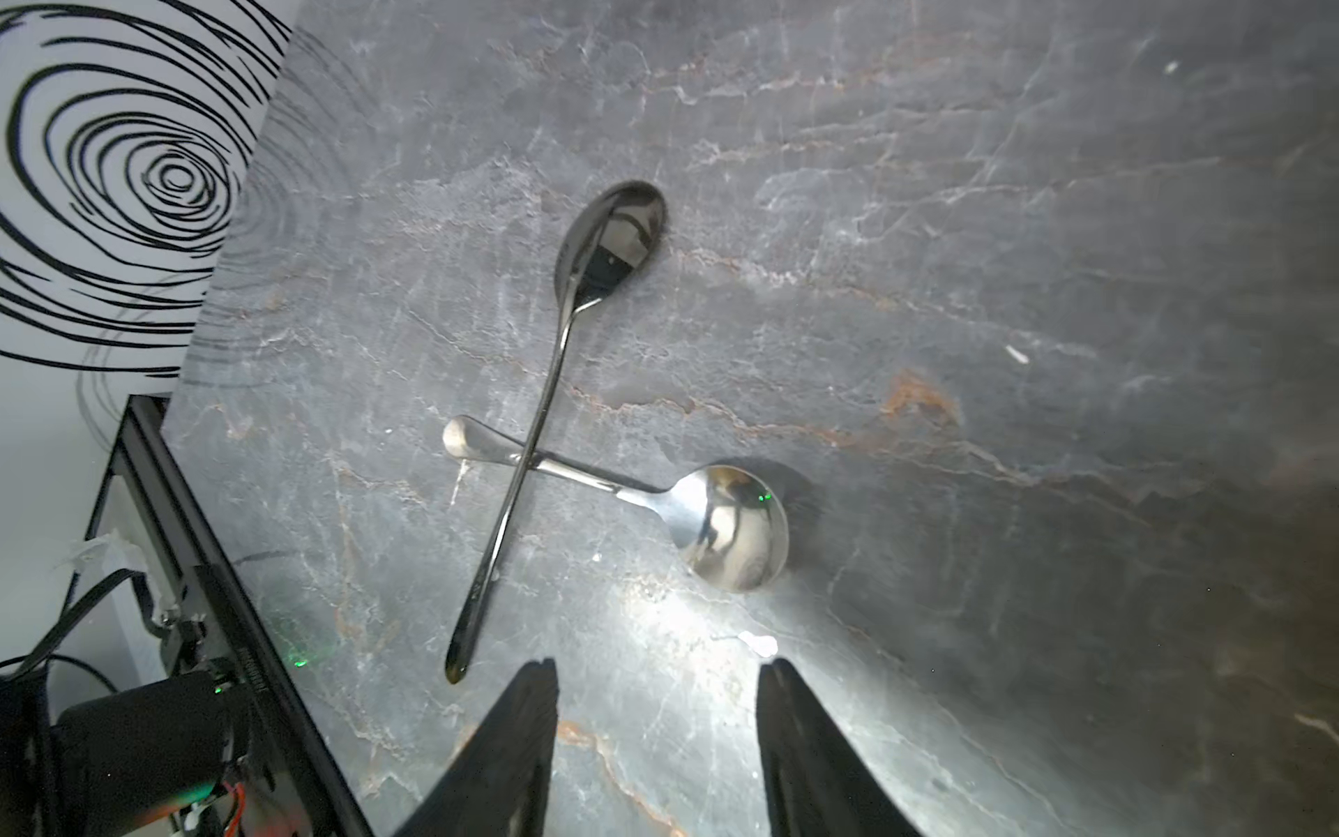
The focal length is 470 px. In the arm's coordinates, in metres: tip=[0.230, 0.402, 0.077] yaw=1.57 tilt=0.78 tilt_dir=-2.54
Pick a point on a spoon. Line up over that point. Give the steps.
Spoon: pixel (611, 239)
Spot straight below the gripper: (752, 618)
Error right in the picture ≈ -0.047 m
Error up in the picture ≈ 0.125 m
Picture right, in the arm's axes = (cos(yaw), sin(yaw)) = (cos(1.57), sin(1.57)) = (0.001, 1.000)
Picture up, in the arm's axes = (-sin(yaw), cos(yaw)) = (-1.000, 0.001)
Move = error right * picture right + error up * picture up = -0.047 * (0.001, 1.000) + 0.125 * (-1.000, 0.001) = (-0.125, -0.047) m
New position = tip + move = (0.230, 0.402) + (-0.125, -0.047) = (0.105, 0.355) m
Distance to move = sqrt((-0.125)^2 + (-0.047)^2) = 0.134 m
Lined up to begin with (within 0.02 m)? 0.134 >= 0.02, so no
